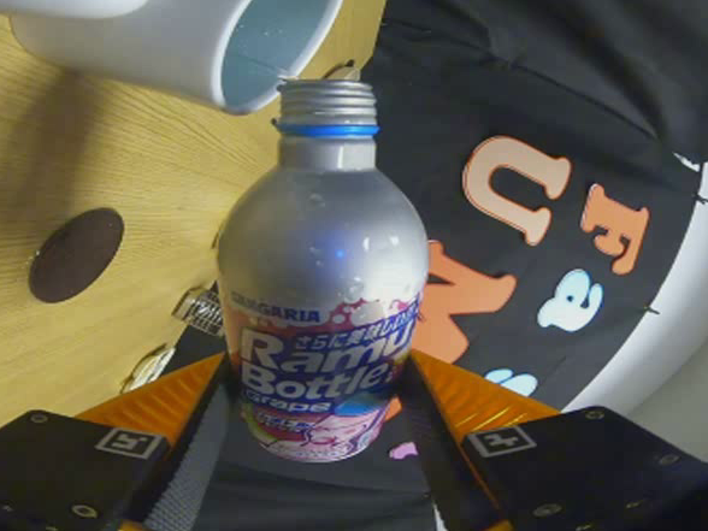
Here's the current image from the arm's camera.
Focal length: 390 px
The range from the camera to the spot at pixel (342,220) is 9.6 centimeters.
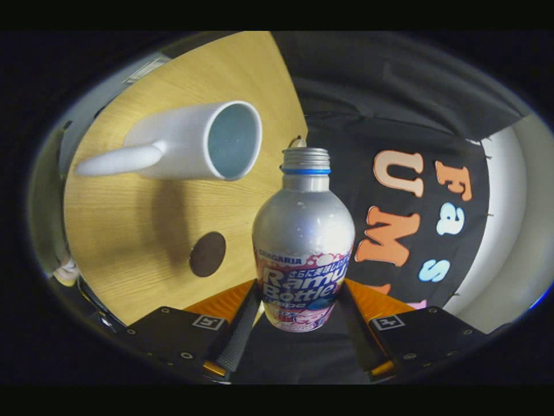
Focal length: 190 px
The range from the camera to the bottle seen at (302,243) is 9.3 centimeters.
